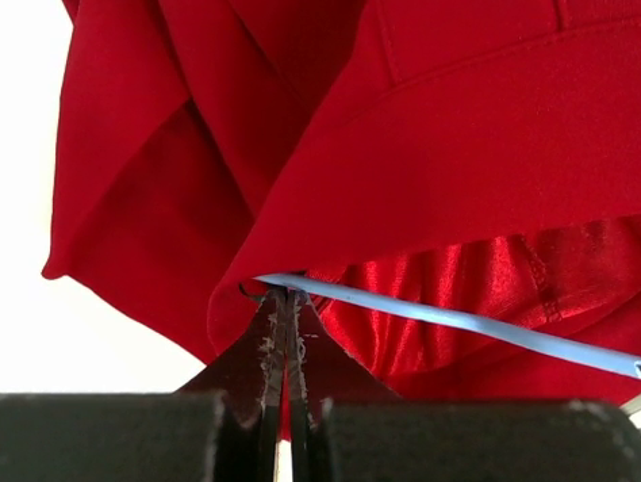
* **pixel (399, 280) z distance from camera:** 0.241 m
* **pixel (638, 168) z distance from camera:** 0.113 m
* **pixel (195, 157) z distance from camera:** 0.220 m
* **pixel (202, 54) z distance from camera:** 0.191 m
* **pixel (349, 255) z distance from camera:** 0.133 m
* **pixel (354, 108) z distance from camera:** 0.139 m
